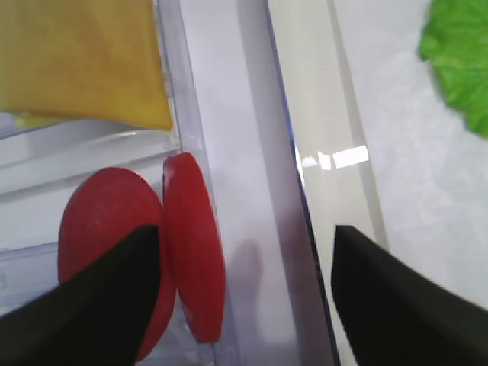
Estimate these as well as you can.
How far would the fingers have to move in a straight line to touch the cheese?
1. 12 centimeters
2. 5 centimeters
1
